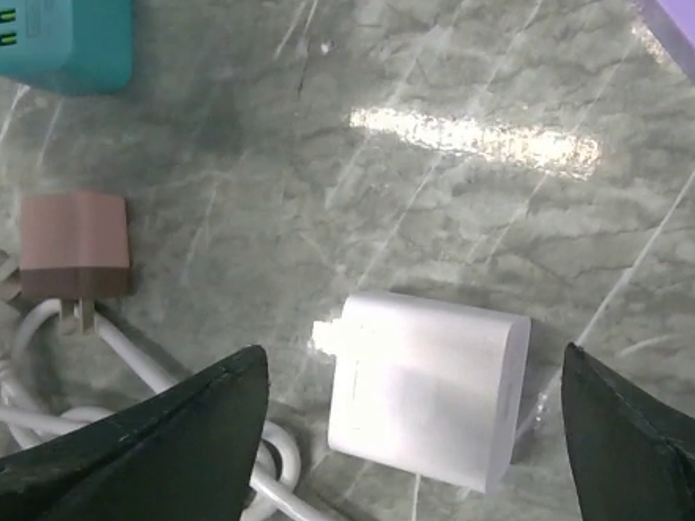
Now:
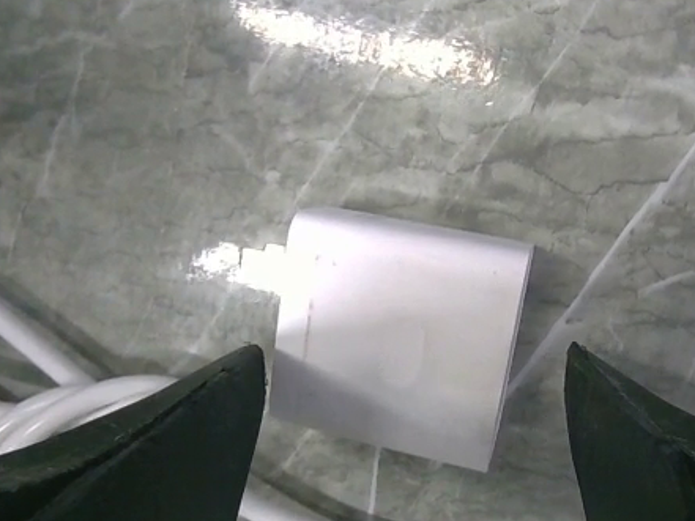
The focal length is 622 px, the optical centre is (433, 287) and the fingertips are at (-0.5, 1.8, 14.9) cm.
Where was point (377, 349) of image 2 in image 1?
[402, 394]
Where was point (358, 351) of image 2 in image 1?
[389, 397]
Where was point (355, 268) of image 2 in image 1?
[388, 334]
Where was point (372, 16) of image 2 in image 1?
[411, 151]
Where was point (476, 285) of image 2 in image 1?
[476, 345]
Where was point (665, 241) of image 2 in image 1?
[634, 314]
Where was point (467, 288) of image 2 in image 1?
[469, 348]
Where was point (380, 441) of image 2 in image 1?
[407, 465]
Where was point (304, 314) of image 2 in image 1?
[353, 368]
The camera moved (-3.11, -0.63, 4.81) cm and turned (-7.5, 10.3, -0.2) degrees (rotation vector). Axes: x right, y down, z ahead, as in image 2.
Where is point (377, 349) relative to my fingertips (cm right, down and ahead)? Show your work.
In image 1: (402, 394)
Lens distortion: small
Corrected for the turn = (402, 394) rotated by (7.5, -10.3, 0.2) degrees = (288, 313)
Shift in x = 288 − 377 = -89 px
Pixels from centre = 288 − 433 = -145 px
Depth = (focal length × move right − pixels from centre × move ahead) ÷ shift = (622 × (-3.11) − (-145) × 4.81) ÷ (-89) = (-1934.42 − (-697.45)) ÷ (-89) = -1236.97 ÷ (-89) = 13.9 cm
Right of the camera = (x − centre x) × depth ÷ focal length = (377 − 433) × 13.9 ÷ 622 = -1.3 cm
Down from the camera = (y − centre y) × depth ÷ focal length = (349 − 287) × 13.9 ÷ 622 = 1.4 cm
From the fingertips = (right, down, depth) − fingertips = (-1.3, 1.4, 13.9) − (-0.5, 1.8, 14.9) = (-0.8, -0.4, -1.0) cm
Between the fingers? maybe
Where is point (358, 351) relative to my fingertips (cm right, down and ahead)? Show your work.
In image 1: (389, 397)
Lens distortion: small
Corrected for the turn = (389, 397) rotated by (7.5, -10.3, 0.2) degrees = (275, 316)
Shift in x = 275 − 358 = -83 px
Pixels from centre = 275 − 433 = -158 px
Depth = (focal length × move right − pixels from centre × move ahead) ÷ shift = (622 × (-3.11) − (-158) × 4.81) ÷ (-83) = (-1934.42 − (-759.98)) ÷ (-83) = -1174.44 ÷ (-83) = 14.1 cm
Right of the camera = (x − centre x) × depth ÷ focal length = (358 − 433) × 14.1 ÷ 622 = -1.7 cm
Down from the camera = (y − centre y) × depth ÷ focal length = (351 − 287) × 14.1 ÷ 622 = 1.5 cm
From the fingertips = (right, down, depth) − fingertips = (-1.7, 1.5, 14.1) − (-0.5, 1.8, 14.9) = (-1.2, -0.3, -0.8) cm
Between the fingers? yes
